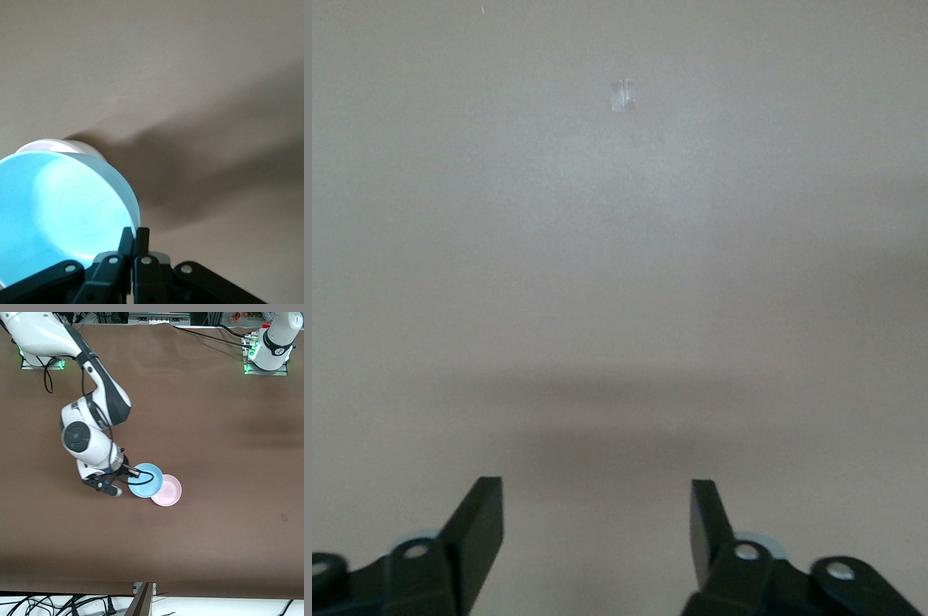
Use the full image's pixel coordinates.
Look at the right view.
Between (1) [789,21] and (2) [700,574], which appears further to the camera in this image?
(1) [789,21]

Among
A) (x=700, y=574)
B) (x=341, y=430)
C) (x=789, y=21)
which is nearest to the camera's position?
(x=700, y=574)

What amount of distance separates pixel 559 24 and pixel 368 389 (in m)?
0.425

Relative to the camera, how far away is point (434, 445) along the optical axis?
1.774ft

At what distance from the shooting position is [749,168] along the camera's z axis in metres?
0.505

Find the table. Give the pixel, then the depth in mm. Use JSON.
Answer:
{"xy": [595, 500], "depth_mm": 547}

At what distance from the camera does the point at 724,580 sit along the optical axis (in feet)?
0.332

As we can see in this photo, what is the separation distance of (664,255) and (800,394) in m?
0.209

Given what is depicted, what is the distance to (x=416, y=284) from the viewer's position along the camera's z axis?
52.2 cm

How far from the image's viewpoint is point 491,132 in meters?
0.504

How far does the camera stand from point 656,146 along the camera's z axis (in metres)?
0.504

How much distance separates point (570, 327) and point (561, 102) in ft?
0.751

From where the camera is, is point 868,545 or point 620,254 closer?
point 620,254

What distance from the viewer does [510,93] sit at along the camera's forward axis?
0.500 m

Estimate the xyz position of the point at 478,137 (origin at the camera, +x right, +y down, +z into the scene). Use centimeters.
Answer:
(-14.3, -17.3, 50.5)

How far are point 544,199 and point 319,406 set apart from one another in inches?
12.99

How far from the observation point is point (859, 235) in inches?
20.13

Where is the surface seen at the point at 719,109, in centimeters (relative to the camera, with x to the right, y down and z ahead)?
(10.0, -19.9, 49.9)
